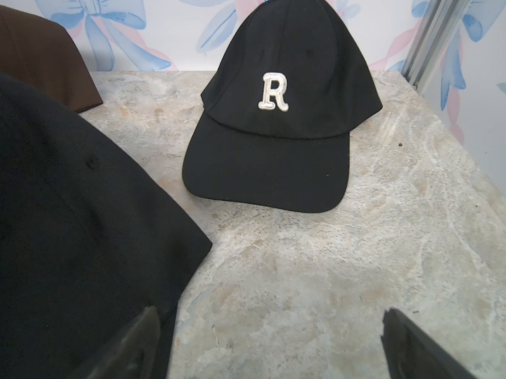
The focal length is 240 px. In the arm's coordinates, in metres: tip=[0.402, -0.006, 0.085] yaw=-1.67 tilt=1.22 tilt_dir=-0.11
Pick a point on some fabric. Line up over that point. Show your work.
Fabric: at (76, 245)
Going straight down, the gripper lands at: (270, 360)
Gap right in the picture ≈ -0.120 m
Gap up in the picture ≈ 0.044 m
Picture right, in the arm's axes = (cos(yaw), sin(yaw)) = (cos(-1.67), sin(-1.67)) = (-0.099, -0.995)
Picture up, in the arm's axes = (-sin(yaw), cos(yaw)) = (0.995, -0.099)
Move = gap right · picture right + gap up · picture up = -0.120 · (-0.099, -0.995) + 0.044 · (0.995, -0.099) = (0.056, 0.115) m
Target = tip + move = (0.402, -0.006) + (0.056, 0.115) = (0.458, 0.109) m
Length of the move = √(0.056² + 0.115²) = 0.128 m
Lined up to begin with (within 0.02 m)? 0.128 ≥ 0.02, so no
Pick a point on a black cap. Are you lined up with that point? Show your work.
Black cap: at (266, 154)
Going straight down, the gripper lands at: (270, 360)
Gap right in the picture ≈ -0.009 m
Gap up in the picture ≈ 0.150 m
Picture right, in the arm's axes = (cos(yaw), sin(yaw)) = (cos(-1.67), sin(-1.67)) = (-0.099, -0.995)
Picture up, in the arm's axes = (-sin(yaw), cos(yaw)) = (0.995, -0.099)
Move = gap right · picture right + gap up · picture up = -0.009 · (-0.099, -0.995) + 0.150 · (0.995, -0.099) = (0.150, -0.006) m
Target = tip + move = (0.402, -0.006) + (0.150, -0.006) = (0.552, -0.012) m
Length of the move = √(0.150² + (-0.006)²) = 0.150 m
Lined up (within 0.02 m)? 0.150 ≥ 0.02, so no
